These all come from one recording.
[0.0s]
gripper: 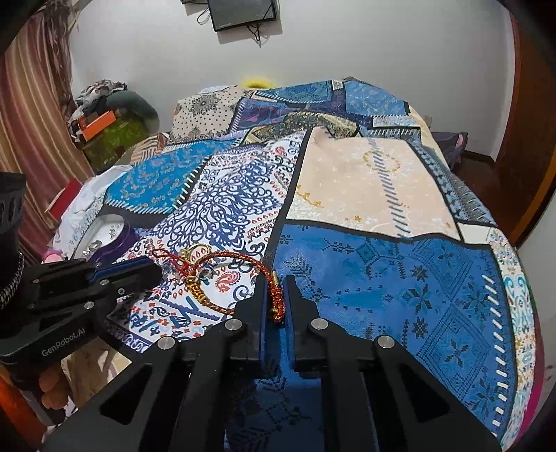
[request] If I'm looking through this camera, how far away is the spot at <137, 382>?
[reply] 4.6 cm.
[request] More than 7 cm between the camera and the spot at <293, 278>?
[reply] Yes.
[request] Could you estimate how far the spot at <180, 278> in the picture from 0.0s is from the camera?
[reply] 14.7 cm.
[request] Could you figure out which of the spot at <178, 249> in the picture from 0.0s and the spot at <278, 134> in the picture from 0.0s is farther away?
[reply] The spot at <278, 134> in the picture from 0.0s.
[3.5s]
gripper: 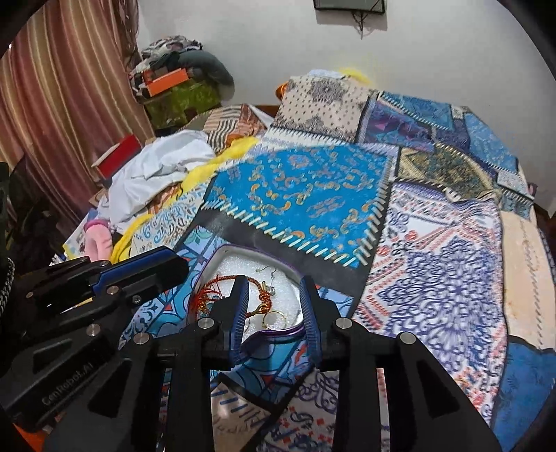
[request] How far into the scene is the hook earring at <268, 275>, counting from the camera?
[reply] 18.2 cm.
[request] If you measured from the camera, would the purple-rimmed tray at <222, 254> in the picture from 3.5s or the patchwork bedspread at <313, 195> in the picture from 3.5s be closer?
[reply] The purple-rimmed tray.
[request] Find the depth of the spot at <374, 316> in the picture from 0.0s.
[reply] 10.4 cm.
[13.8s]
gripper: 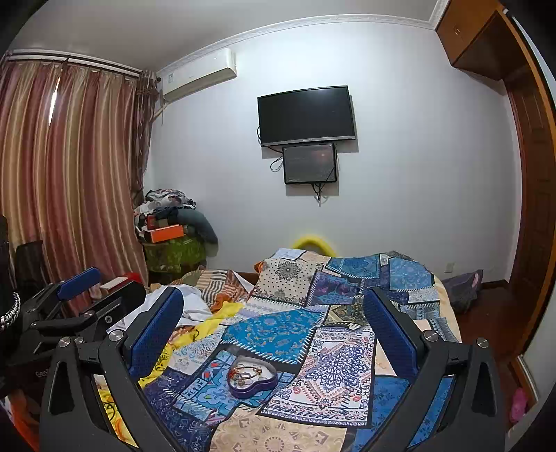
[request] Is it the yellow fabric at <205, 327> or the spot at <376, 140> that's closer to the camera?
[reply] The yellow fabric at <205, 327>.
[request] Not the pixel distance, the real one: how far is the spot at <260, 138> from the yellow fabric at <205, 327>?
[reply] 143.7 cm.
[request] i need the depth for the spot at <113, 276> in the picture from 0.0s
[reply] 11.8 cm.
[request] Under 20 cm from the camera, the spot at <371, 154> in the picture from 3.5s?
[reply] No.
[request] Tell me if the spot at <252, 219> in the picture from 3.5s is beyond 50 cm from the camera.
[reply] No.
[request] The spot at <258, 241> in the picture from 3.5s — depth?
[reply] 22.6 cm.
